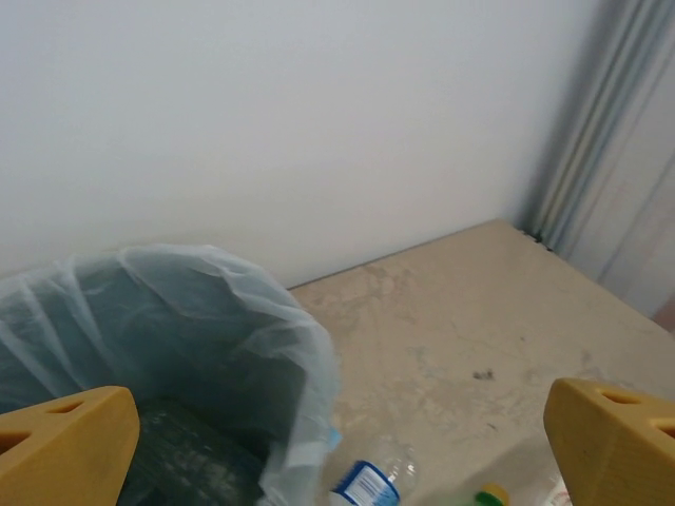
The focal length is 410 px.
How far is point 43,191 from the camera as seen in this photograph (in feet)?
1.414

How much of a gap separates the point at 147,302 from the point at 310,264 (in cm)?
37.7

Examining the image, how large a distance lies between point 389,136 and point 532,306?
0.357m

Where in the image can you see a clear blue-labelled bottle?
(369,485)

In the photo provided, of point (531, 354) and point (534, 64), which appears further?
point (534, 64)

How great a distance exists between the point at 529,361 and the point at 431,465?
8.73 inches

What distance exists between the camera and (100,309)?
31.0 centimetres

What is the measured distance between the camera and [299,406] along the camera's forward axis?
0.221 meters

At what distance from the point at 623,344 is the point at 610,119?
0.370 m

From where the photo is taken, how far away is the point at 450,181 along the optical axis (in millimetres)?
728

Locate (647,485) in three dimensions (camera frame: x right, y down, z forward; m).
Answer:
(0.049, 0.037, 0.064)

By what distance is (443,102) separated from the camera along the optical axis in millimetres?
614

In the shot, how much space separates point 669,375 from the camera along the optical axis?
0.566m

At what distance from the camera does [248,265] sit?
29.9 cm

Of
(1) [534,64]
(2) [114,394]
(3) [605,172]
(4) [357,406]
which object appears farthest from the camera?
(3) [605,172]

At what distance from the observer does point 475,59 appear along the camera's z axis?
594mm

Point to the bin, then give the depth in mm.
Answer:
(227, 316), 315 mm

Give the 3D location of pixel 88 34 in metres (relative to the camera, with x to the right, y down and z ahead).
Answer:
(-0.224, -0.198, 0.371)

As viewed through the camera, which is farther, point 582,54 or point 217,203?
point 582,54
